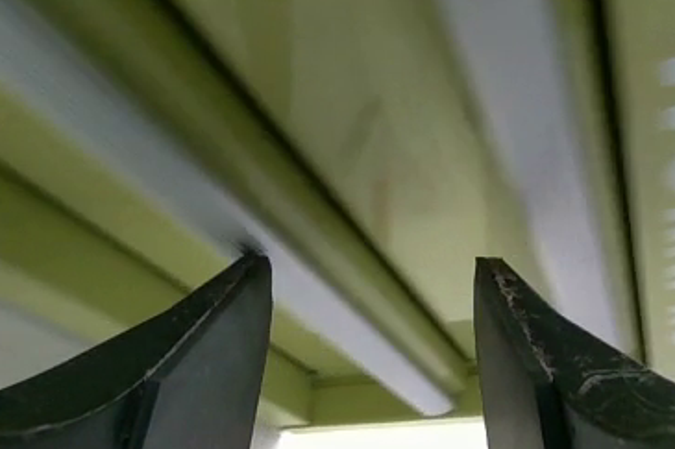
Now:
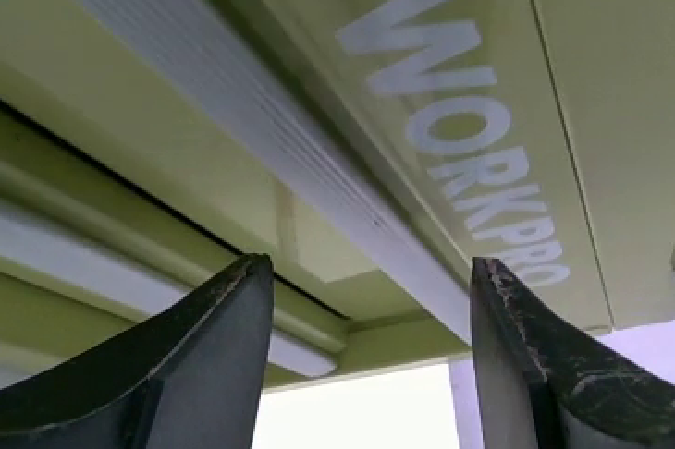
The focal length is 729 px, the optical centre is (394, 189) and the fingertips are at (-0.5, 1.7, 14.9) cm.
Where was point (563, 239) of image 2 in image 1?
out of view
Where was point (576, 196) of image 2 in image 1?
out of view
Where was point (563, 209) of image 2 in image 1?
out of view
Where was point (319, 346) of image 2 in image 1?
[441, 384]
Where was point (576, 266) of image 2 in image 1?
out of view
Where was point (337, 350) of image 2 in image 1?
[457, 391]
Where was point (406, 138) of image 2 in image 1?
[663, 176]
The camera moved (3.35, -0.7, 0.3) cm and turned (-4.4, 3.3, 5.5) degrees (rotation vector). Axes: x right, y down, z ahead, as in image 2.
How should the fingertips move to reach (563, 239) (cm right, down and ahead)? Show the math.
In image 1: out of view, so can't triangulate
Estimated depth ≈ 16.9 cm
Right of the camera = (x − centre x) × depth ÷ focal length = (563 − 394) × 16.9 ÷ 729 = 3.9 cm
Down from the camera = (y − centre y) × depth ÷ focal length = (239 − 189) × 16.9 ÷ 729 = 1.2 cm
Offset = (right, down, depth) − fingertips = (3.9, 1.2, 16.9) − (-0.5, 1.7, 14.9) = (4.4, -0.5, 2.0) cm
Would the fingertips close on that exact spot? no
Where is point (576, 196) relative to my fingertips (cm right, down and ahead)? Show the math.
In image 1: out of view, so can't triangulate
Estimated depth ≈ 14.9 cm
Right of the camera = (x − centre x) × depth ÷ focal length = (576 − 394) × 14.9 ÷ 729 = 3.7 cm
Down from the camera = (y − centre y) × depth ÷ focal length = (196 − 189) × 14.9 ÷ 729 = 0.1 cm
Offset = (right, down, depth) − fingertips = (3.7, 0.1, 14.9) − (-0.5, 1.7, 14.9) = (4.2, -1.6, 0.0) cm
Would the fingertips close on that exact spot? maybe
